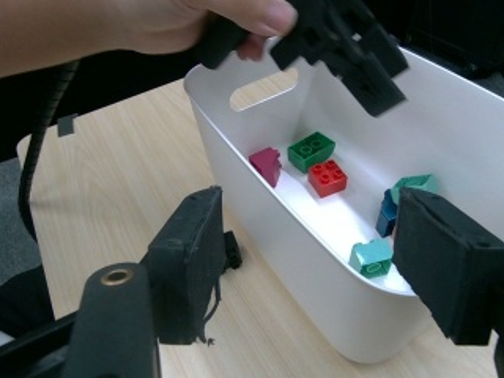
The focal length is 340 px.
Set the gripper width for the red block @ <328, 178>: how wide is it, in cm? The width across the red block @ <328, 178> works out to 3.6 centimetres.
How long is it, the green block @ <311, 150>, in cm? The maximum extent of the green block @ <311, 150> is roughly 5.4 centimetres.
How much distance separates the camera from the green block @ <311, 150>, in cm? The z-distance from the camera to the green block @ <311, 150> is 39.6 centimetres.
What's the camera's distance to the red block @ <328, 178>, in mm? In camera coordinates, the red block @ <328, 178> has a depth of 365 millimetres.
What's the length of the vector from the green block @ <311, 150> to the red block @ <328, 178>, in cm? Going straight from the green block @ <311, 150> to the red block @ <328, 178> covers 4.9 centimetres.
